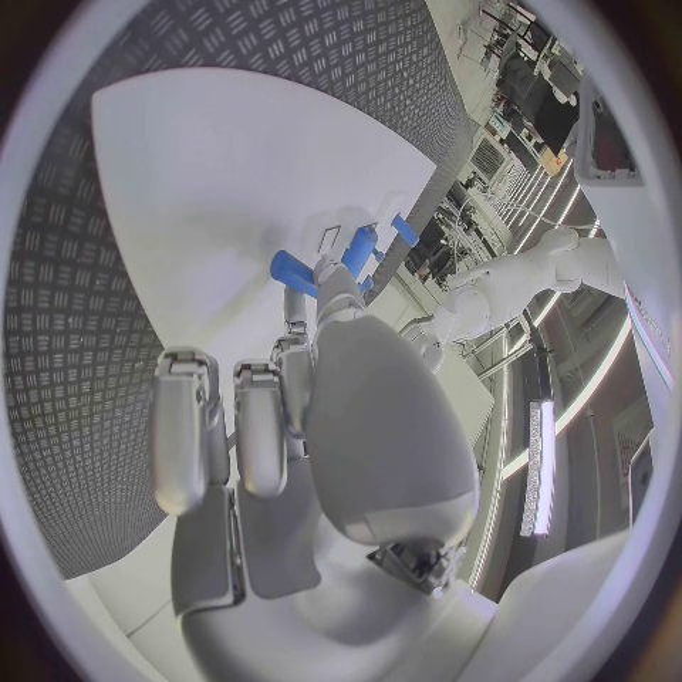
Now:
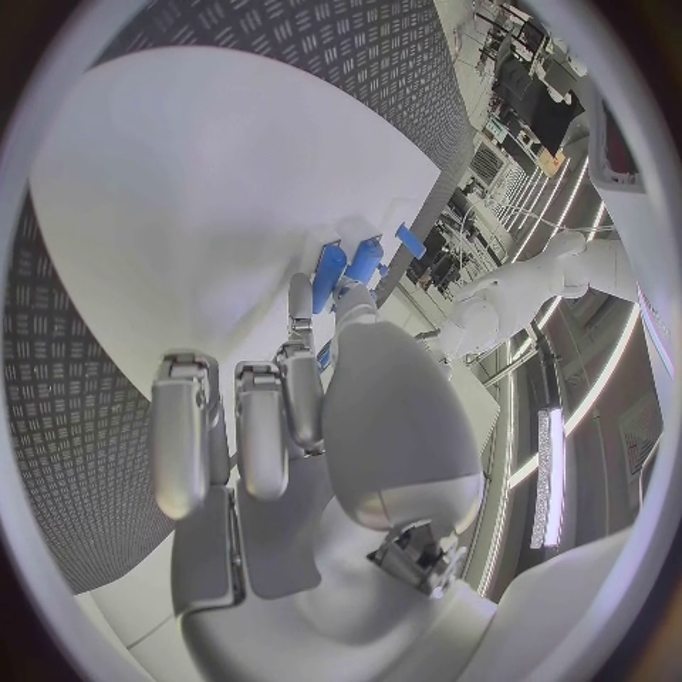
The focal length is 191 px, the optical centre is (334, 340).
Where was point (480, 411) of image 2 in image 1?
[474, 403]
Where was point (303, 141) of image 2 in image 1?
[310, 143]
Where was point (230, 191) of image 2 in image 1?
[253, 182]
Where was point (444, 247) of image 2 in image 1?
[442, 240]
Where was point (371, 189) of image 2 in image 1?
[368, 182]
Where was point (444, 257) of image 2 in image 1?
[442, 250]
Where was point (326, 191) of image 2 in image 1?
[328, 183]
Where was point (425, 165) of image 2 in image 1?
[420, 160]
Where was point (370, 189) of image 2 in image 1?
[366, 182]
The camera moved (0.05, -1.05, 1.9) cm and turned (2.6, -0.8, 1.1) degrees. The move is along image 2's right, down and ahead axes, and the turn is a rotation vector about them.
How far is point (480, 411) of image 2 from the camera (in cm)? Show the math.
Match in image 1: (474, 403)
Lens distortion: too large to triangulate
Depth by eye ≈ 107.2 cm
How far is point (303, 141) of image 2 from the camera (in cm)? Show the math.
Match in image 1: (310, 143)
Lens distortion: too large to triangulate
Depth by eye ≈ 6.4 cm
